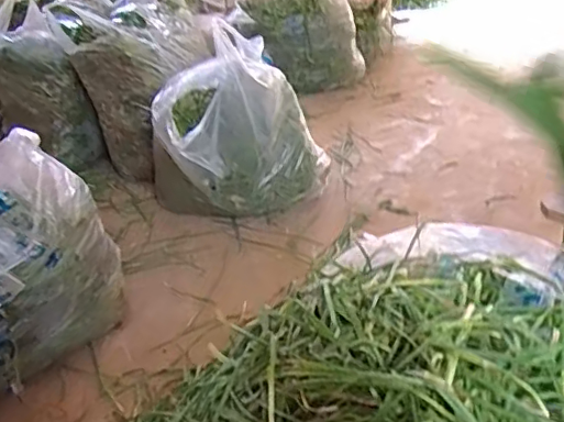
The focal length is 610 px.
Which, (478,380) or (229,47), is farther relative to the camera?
(229,47)

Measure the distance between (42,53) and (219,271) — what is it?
134.8 cm

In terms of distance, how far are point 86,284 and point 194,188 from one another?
22.03 inches

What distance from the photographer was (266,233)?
183.4 cm

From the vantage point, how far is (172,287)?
1563 mm

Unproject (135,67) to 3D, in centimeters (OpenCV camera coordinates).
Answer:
(-51.0, -50.1, 213.0)

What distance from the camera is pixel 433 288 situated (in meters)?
0.961

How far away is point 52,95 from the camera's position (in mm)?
2442

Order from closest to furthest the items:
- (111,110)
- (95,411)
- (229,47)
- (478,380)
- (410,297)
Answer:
(478,380) < (410,297) < (95,411) < (229,47) < (111,110)

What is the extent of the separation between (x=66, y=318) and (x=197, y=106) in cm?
99.1

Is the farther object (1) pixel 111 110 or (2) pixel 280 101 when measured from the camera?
(1) pixel 111 110

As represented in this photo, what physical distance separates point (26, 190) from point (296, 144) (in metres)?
0.820

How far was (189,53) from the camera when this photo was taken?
262.6cm

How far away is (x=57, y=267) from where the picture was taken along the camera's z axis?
4.141 ft

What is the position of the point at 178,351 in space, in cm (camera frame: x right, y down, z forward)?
(-23.5, 31.8, 139.5)

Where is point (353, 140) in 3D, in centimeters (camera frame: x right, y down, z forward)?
(28.6, -28.4, 246.4)

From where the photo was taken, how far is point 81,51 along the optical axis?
224.8 centimetres

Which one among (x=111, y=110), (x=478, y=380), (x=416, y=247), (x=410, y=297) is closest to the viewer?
(x=478, y=380)

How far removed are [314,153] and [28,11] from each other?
1368mm

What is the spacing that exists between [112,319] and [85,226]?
0.797ft

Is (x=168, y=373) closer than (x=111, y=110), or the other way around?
(x=168, y=373)

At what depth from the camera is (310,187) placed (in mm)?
1939

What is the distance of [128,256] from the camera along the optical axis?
175.0 centimetres
